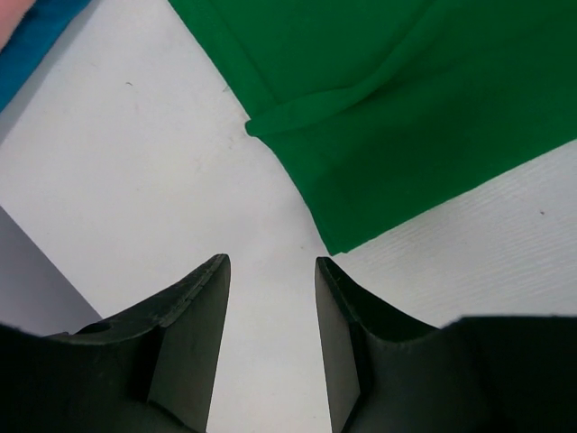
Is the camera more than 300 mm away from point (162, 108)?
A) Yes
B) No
B
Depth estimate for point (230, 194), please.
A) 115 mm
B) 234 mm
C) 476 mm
B
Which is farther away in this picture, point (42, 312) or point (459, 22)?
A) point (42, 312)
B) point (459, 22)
A
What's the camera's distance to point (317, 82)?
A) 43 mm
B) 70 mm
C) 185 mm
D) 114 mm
C
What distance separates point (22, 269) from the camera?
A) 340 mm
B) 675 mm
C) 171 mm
A
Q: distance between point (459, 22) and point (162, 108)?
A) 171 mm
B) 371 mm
A
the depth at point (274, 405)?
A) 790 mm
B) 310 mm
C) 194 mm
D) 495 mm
B
